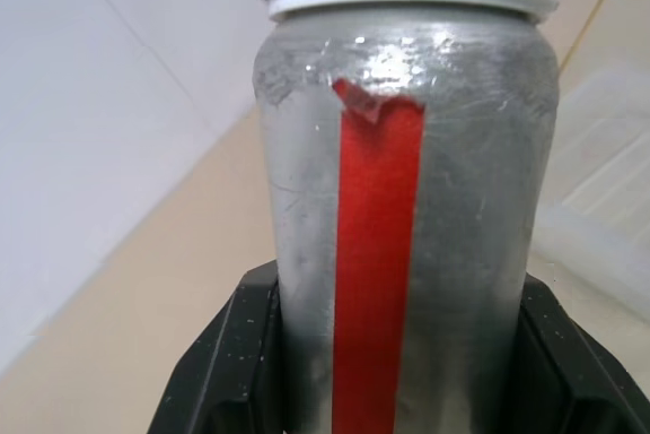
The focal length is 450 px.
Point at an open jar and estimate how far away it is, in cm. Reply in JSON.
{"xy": [404, 200], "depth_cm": 5.6}
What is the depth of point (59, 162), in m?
0.439
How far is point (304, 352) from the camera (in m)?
0.068
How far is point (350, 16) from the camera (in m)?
0.056
